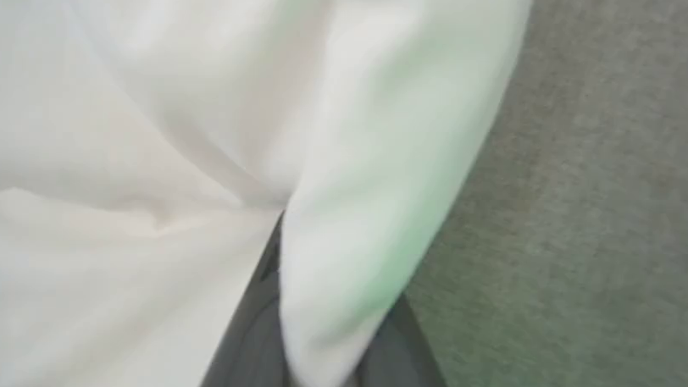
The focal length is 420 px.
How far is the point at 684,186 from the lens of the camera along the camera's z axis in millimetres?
109

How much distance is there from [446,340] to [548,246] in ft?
0.115

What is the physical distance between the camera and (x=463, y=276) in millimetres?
110

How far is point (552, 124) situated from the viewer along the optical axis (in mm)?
113

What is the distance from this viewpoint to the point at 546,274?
10.8cm

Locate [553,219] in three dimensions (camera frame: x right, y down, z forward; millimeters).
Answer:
(54, 7, 110)

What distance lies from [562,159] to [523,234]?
0.075 ft

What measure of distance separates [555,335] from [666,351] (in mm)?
26

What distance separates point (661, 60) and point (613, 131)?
0.026m

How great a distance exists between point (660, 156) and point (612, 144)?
0.012 m

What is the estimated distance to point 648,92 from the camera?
11.3 centimetres

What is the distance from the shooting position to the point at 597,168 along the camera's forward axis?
11.1 centimetres

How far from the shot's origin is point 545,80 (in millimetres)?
115

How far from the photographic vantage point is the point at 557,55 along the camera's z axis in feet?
0.380

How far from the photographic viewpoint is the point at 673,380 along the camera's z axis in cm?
10.3

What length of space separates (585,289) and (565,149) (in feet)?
0.118

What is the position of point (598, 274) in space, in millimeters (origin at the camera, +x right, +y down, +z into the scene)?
(63, 20, 107)

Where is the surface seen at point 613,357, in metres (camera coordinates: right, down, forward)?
(0.065, 0.040, 0.105)
